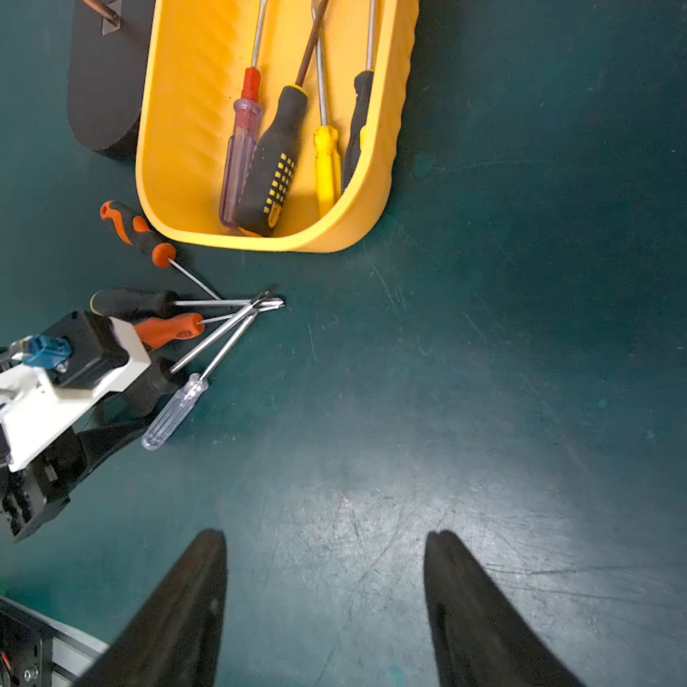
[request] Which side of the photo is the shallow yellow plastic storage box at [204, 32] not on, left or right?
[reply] Right.
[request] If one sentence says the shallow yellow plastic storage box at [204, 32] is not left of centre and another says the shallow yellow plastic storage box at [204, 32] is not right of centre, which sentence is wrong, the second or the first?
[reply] The first.
